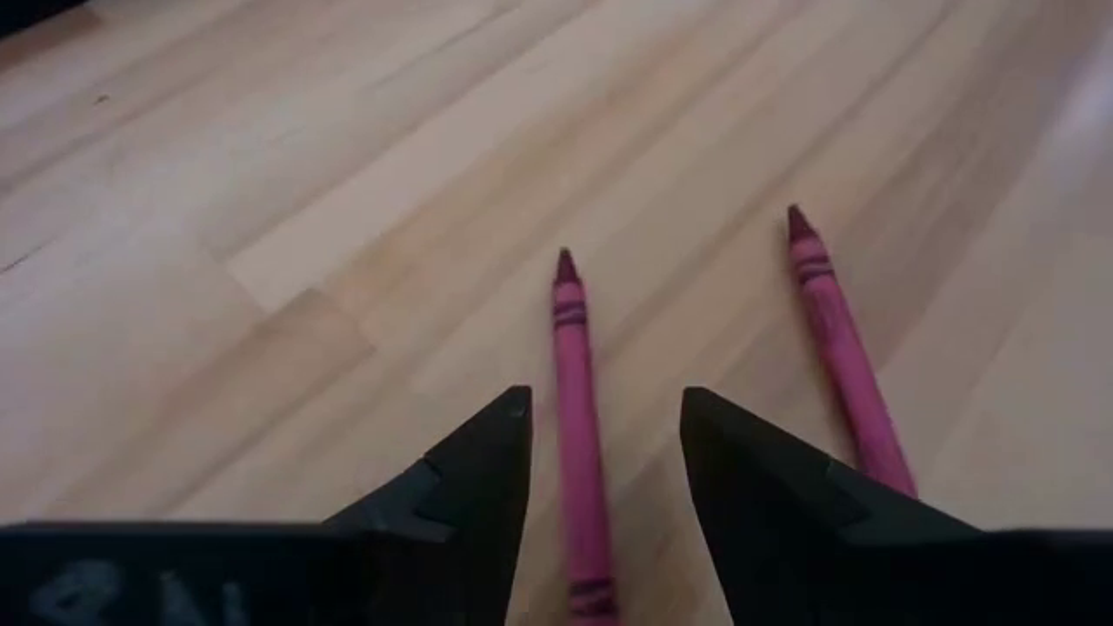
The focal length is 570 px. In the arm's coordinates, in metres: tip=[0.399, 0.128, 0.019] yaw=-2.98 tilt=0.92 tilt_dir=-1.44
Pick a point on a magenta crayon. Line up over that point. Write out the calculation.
Magenta crayon: at (882, 463)
Spot straight below the gripper: (603, 447)
Gap right in the picture ≈ 0.061 m
Gap up in the picture ≈ -0.003 m
Picture right, in the arm's axes = (cos(yaw), sin(yaw)) = (cos(-2.98), sin(-2.98)) = (-0.987, -0.161)
Picture up, in the arm's axes = (-sin(yaw), cos(yaw)) = (0.161, -0.987)
Move = gap right × picture right + gap up × picture up = 0.061 × (-0.987, -0.161) + (-0.003) × (0.161, -0.987) = (-0.061, -0.007) m
Goal = tip + move = (0.399, 0.128) + (-0.061, -0.007) = (0.338, 0.121) m
Length of the move = √((-0.061)² + (-0.007)²) = 0.061 m
Lined up before moving (within 0.02 m)? 0.061 ≥ 0.02, so no
